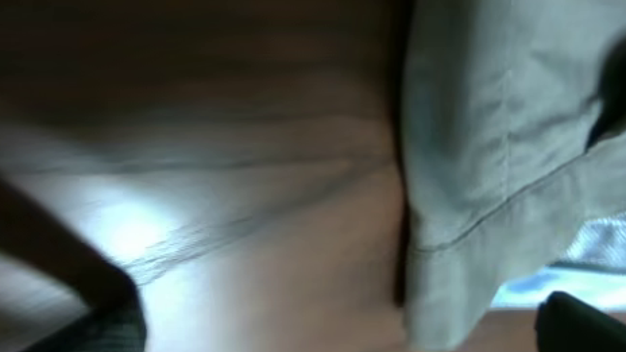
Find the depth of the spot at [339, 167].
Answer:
4.1 inches
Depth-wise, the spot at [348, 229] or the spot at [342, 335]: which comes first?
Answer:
The spot at [348, 229]
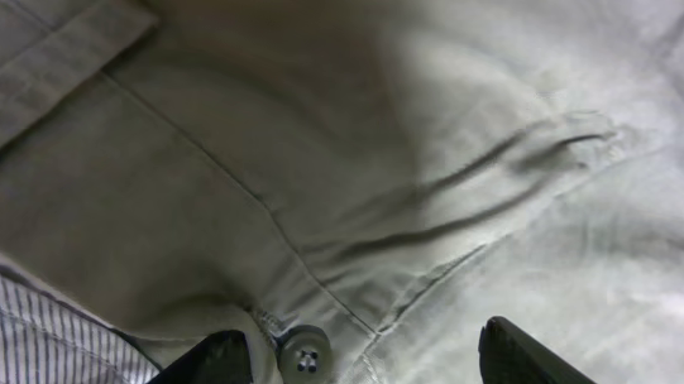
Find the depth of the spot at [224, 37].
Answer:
4.0 inches
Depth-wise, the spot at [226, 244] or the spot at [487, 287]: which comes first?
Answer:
The spot at [226, 244]
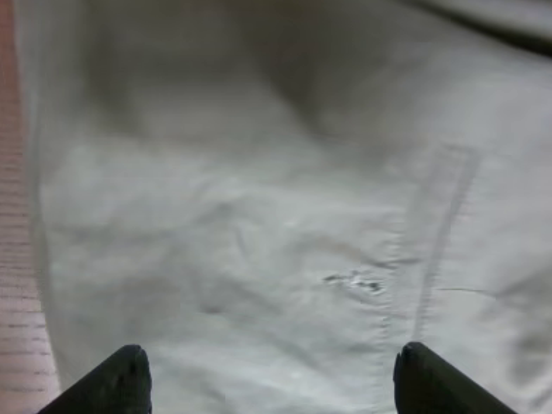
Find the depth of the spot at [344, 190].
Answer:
9.3 inches
